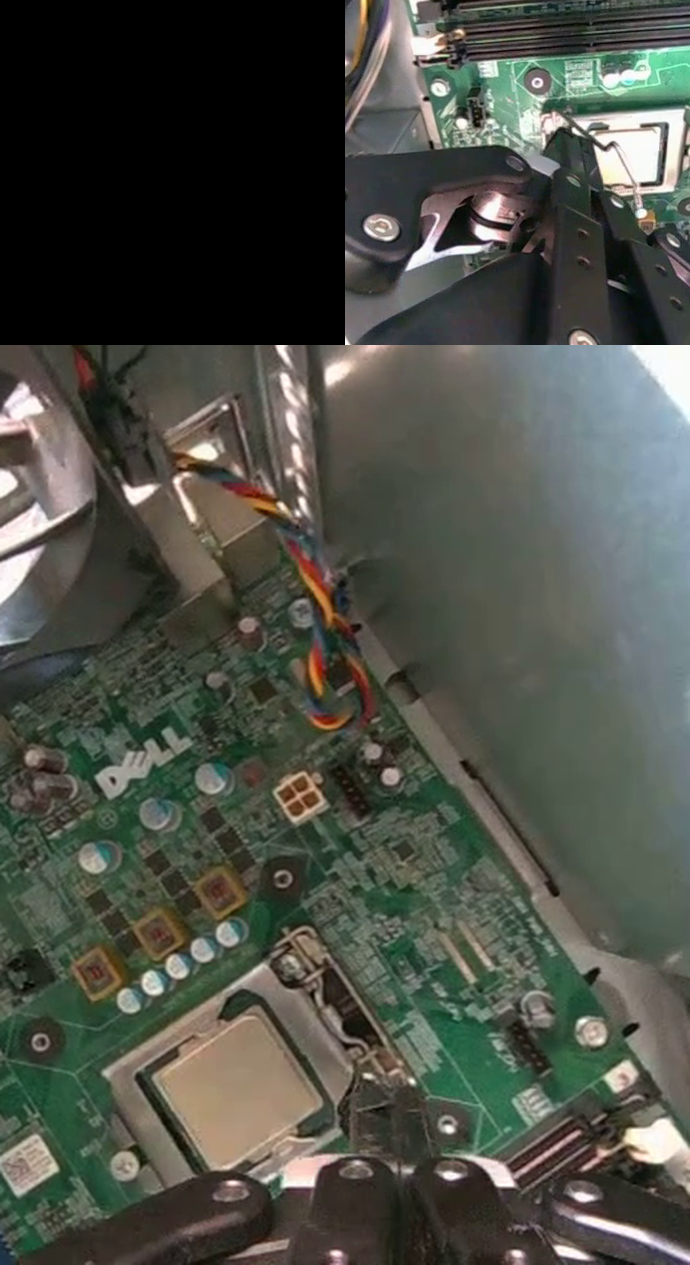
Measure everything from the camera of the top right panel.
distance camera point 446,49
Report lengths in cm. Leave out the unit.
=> 15.7
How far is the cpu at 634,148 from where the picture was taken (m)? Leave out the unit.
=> 0.184
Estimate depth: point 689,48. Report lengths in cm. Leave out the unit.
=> 16.3
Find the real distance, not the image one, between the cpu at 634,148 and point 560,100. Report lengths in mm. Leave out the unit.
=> 42
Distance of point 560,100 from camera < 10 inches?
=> yep
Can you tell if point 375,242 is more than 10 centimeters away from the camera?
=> nope
